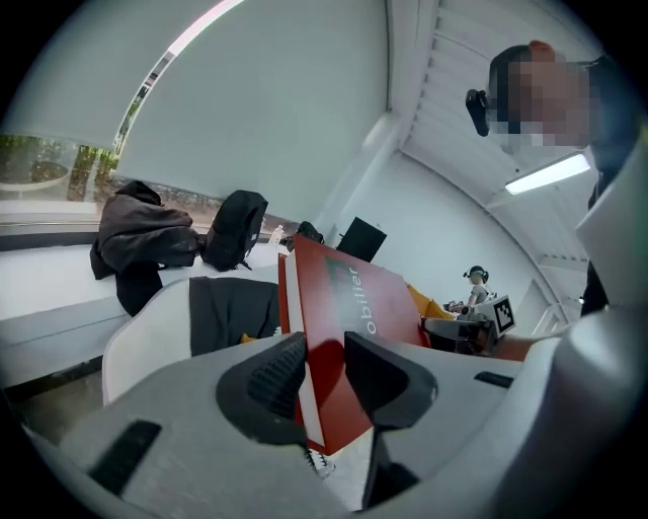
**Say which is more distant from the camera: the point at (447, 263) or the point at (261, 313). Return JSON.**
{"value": "point at (447, 263)"}

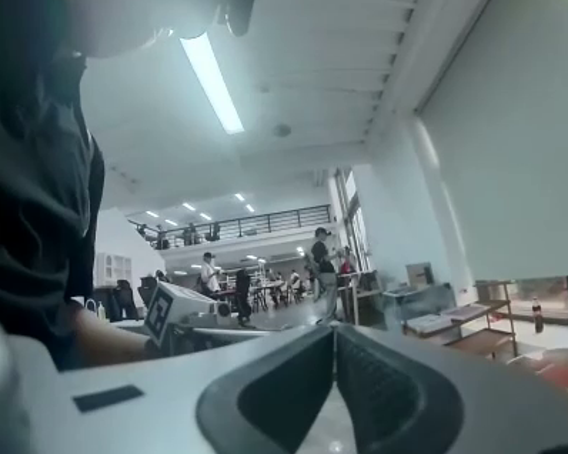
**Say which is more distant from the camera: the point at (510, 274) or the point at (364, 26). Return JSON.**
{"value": "point at (364, 26)"}

